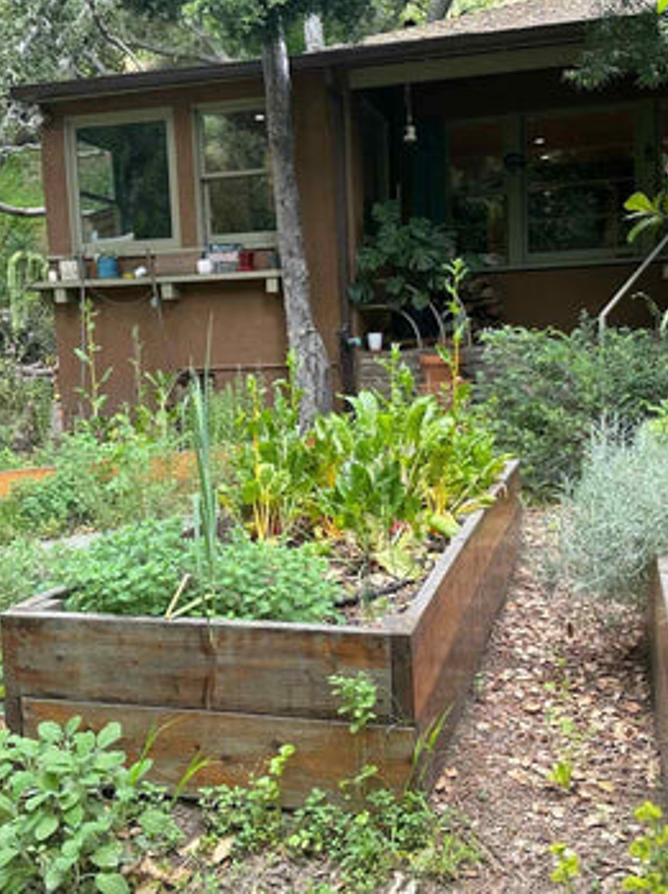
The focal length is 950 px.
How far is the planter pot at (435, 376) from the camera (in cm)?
737.9
